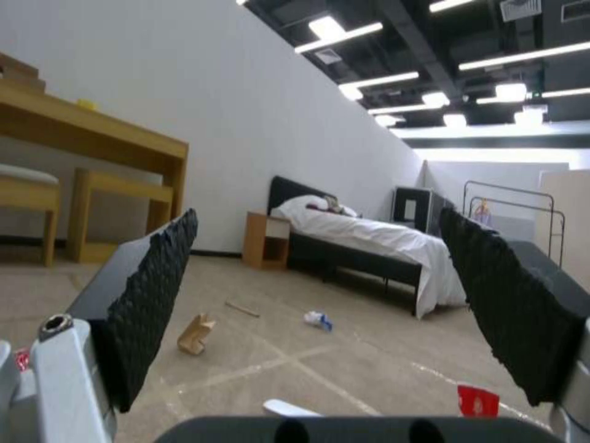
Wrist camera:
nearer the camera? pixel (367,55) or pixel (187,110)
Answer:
pixel (187,110)
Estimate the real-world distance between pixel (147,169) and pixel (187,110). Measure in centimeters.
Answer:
roughly 58 centimetres
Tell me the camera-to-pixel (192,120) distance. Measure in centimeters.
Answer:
roughly 289 centimetres
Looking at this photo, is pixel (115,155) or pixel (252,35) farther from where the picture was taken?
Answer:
pixel (252,35)
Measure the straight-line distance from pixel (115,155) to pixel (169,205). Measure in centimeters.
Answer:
roughly 52 centimetres
